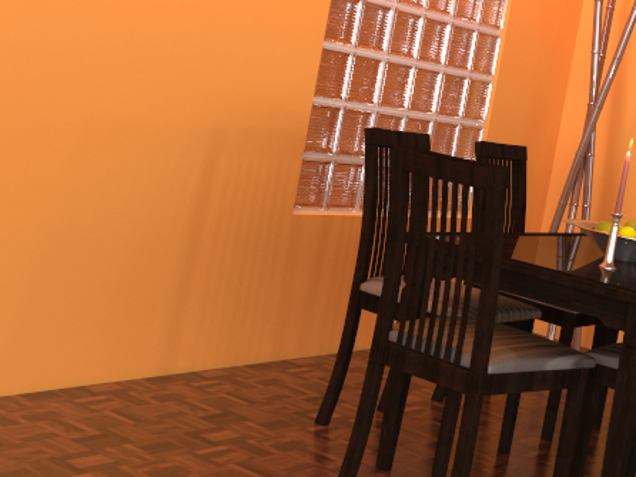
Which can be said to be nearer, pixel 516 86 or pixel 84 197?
pixel 84 197

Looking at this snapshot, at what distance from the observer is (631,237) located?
317 cm

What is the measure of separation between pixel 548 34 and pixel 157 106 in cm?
213

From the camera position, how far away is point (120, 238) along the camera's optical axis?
339 centimetres

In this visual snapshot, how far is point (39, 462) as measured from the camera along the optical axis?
2.78m

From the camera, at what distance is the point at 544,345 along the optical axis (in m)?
2.79

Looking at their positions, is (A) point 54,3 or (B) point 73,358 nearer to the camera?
(A) point 54,3

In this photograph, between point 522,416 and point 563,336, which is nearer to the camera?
point 563,336

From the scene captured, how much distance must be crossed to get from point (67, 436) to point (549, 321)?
1403 millimetres

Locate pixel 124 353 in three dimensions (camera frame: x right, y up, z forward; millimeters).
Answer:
(-518, -308, 3500)

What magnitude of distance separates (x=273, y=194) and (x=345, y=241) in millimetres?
439

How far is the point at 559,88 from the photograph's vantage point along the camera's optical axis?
16.8 ft

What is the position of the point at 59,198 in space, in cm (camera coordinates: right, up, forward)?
(-64, 10, 319)

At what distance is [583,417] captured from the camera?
2.92 metres

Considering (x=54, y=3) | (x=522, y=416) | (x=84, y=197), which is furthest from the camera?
(x=522, y=416)

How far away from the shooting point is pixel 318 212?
13.4 ft

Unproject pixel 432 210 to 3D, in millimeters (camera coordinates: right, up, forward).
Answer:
(240, 60, 2633)

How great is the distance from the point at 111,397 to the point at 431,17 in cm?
177

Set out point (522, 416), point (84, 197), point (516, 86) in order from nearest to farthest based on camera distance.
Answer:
point (84, 197)
point (522, 416)
point (516, 86)

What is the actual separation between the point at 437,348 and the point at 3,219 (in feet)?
3.65

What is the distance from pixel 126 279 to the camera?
3.44m

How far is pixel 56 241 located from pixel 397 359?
991 millimetres

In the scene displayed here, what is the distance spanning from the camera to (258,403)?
3513mm
